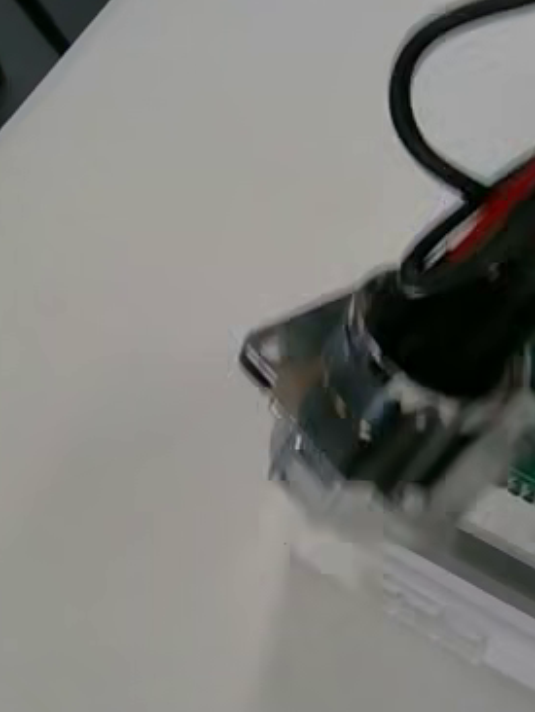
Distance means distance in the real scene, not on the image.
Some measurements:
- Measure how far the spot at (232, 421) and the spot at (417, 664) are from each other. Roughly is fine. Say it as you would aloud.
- Fourteen centimetres
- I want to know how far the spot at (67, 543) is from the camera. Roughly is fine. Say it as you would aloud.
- Thirty-five centimetres
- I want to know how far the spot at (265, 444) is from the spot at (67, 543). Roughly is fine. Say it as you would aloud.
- Eleven centimetres
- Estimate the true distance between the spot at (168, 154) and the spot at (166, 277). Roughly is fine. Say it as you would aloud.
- Eight centimetres
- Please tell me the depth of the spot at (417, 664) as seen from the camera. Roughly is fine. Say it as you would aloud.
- Thirty-four centimetres
